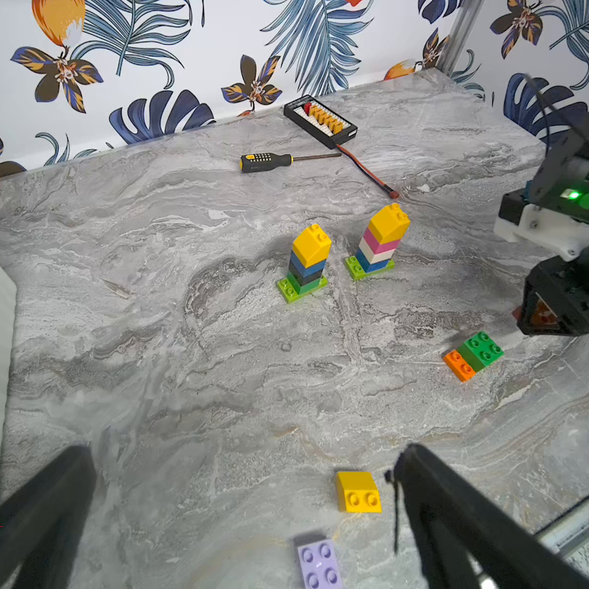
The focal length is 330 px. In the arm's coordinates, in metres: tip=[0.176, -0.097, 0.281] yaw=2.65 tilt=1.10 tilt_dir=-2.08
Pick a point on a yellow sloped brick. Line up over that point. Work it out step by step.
Yellow sloped brick: pixel (357, 491)
Where the gripper would land: (242, 513)
Error right in the image ~ 0.107 m
Error up in the image ~ 0.014 m
Image right, in the arm's axes = (cos(yaw), sin(yaw)) = (cos(2.65), sin(2.65)) = (-0.882, 0.472)
Image up, in the arm's axes = (-sin(yaw), cos(yaw)) = (-0.472, -0.882)
Move = error right * image right + error up * image up = 0.107 * (-0.882, 0.472) + 0.014 * (-0.472, -0.882) = (-0.101, 0.038) m
Target = tip + move = (0.176, -0.097) + (-0.101, 0.038) = (0.075, -0.059) m
Distance to move = sqrt((-0.101)**2 + 0.038**2) = 0.108 m
Lined up to begin with (within 0.02 m)? 0.108 >= 0.02, so no
